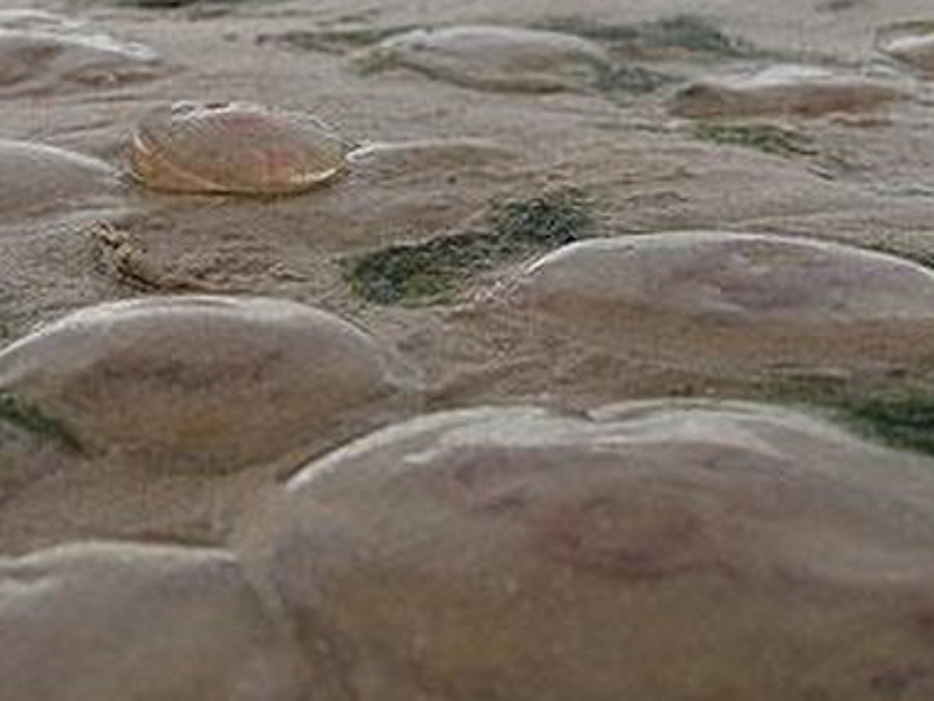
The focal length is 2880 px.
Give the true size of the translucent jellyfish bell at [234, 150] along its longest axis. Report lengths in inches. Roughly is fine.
3 in
